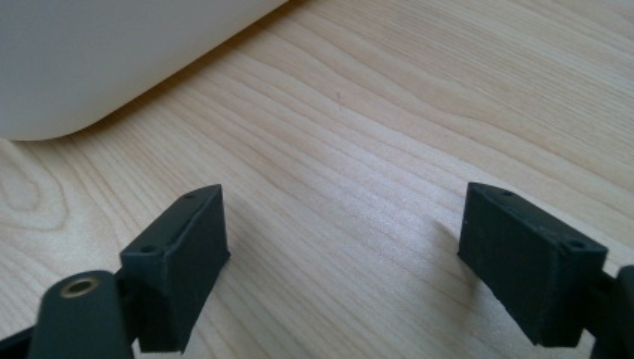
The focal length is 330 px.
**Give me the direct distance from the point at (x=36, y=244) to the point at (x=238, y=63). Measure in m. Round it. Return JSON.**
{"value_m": 0.10}

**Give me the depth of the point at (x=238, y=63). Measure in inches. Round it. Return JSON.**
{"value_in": 6}

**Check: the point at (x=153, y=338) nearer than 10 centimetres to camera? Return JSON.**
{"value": true}

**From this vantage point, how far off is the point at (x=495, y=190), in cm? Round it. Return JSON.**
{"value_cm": 8}

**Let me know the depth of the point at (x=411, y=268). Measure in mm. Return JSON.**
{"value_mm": 104}

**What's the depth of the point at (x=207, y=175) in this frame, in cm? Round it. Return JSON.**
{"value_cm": 12}

